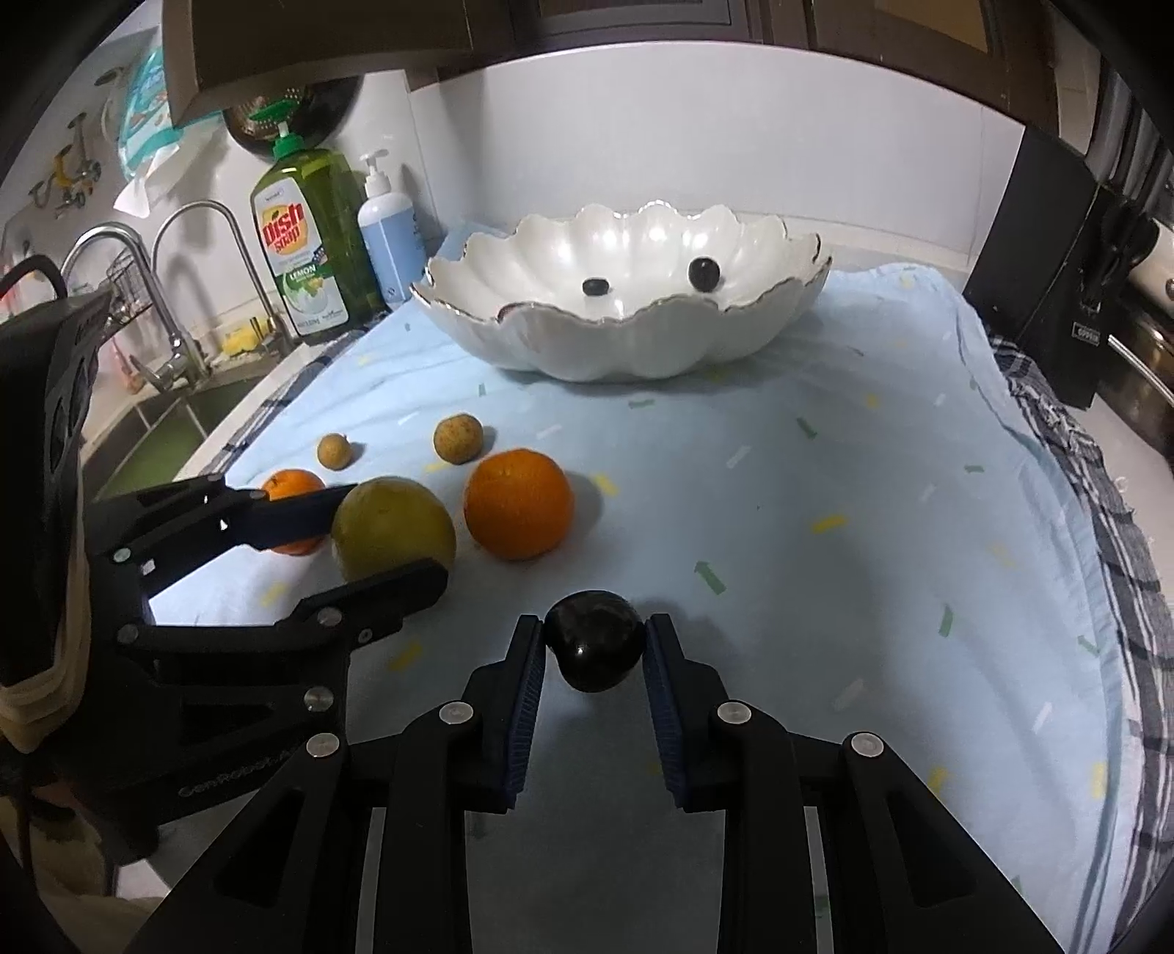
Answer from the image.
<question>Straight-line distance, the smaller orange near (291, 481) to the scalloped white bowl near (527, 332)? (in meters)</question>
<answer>0.138 m or so.</answer>
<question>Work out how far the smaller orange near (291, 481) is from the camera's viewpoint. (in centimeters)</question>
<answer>18.9 cm.</answer>
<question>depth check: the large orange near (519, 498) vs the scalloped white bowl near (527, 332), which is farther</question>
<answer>Probably the scalloped white bowl.</answer>
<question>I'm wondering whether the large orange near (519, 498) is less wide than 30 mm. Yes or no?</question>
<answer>No.</answer>
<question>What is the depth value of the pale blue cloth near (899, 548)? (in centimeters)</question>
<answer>I'd estimate 15.5 cm.</answer>
